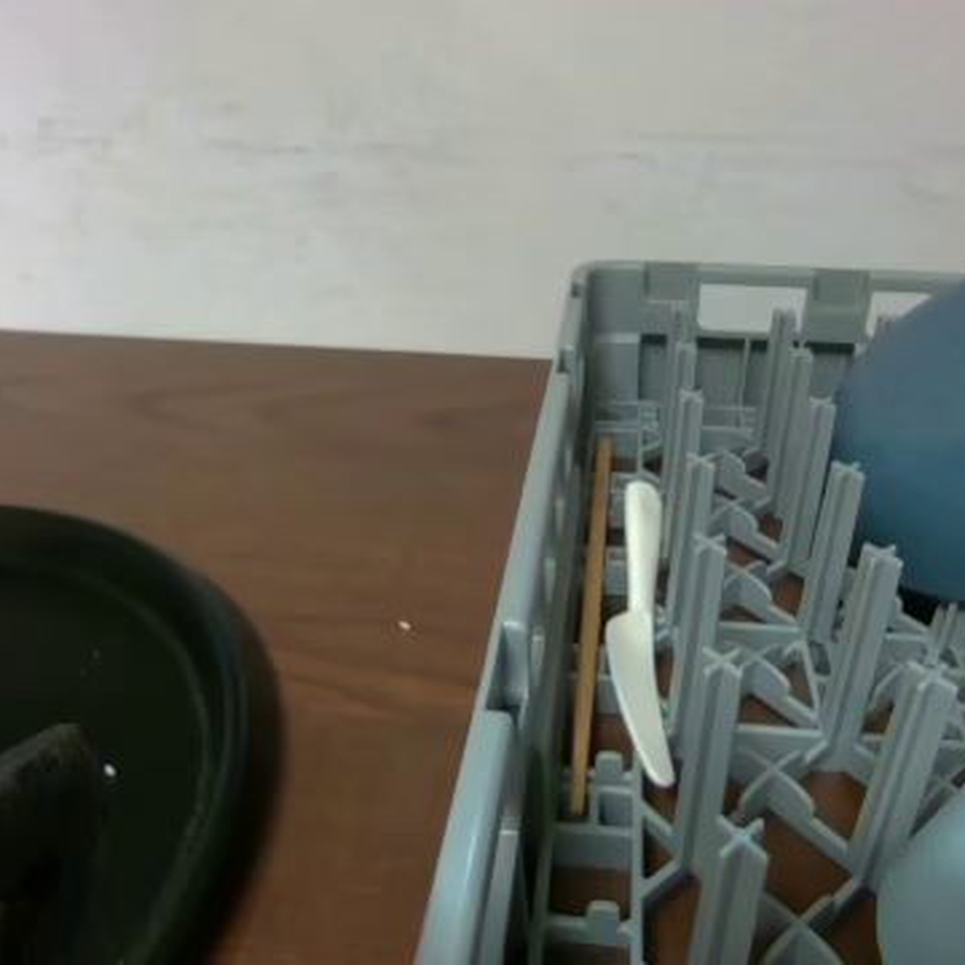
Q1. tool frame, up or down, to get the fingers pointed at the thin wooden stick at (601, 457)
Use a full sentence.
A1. In the end effector's frame, pointing straight at the thin wooden stick at (601, 457) requires the gripper to move down.

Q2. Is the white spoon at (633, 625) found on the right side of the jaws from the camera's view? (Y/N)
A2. Y

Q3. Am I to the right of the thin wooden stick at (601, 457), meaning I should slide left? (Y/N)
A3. N

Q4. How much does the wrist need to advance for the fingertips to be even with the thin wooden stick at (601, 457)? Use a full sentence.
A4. The fingertips would come level with the thin wooden stick at (601, 457) after a forward move of 35.4 cm.

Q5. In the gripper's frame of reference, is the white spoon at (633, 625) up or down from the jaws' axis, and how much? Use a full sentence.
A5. In the gripper's own frame, the vertical correction needed to align with the white spoon at (633, 625) is 11.8 cm down.

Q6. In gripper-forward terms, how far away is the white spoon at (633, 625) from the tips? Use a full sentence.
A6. Depth-wise, along the approach, the white spoon at (633, 625) lies in front of the fingers by 20.7 cm.

